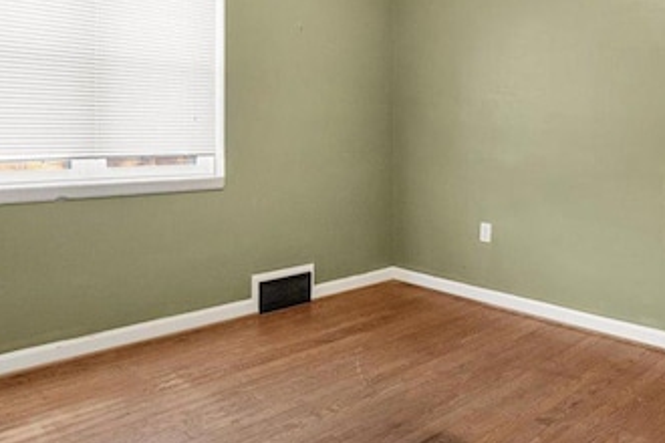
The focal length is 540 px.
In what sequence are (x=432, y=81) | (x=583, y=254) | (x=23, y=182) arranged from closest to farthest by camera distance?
(x=23, y=182), (x=583, y=254), (x=432, y=81)

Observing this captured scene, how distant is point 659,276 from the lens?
2875 millimetres

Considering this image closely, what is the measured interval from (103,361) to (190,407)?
2.21 feet

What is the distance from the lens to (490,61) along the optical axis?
342 centimetres

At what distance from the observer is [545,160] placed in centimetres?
326

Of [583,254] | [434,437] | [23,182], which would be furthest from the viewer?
[583,254]

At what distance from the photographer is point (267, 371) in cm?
259

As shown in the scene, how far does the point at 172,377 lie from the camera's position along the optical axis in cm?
250

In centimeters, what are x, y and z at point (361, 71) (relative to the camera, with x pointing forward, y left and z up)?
(378, -21, 109)

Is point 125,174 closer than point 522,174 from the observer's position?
Yes

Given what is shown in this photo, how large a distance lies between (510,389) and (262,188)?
5.73 ft

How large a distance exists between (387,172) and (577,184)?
4.50 feet

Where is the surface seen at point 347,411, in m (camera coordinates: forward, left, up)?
(2.22, -0.06, -0.72)

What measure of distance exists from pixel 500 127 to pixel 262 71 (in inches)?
61.0

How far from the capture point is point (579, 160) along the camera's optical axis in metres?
3.10

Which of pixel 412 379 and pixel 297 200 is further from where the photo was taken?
pixel 297 200

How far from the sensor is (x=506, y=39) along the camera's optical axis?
332 cm

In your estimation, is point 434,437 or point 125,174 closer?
point 434,437

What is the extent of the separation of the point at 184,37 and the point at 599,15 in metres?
2.31

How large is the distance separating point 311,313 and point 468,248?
1144 mm

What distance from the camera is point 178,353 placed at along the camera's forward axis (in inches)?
109

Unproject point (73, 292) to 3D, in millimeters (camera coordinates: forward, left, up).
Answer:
(2650, 1248, -328)

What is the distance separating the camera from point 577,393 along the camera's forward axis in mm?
2407
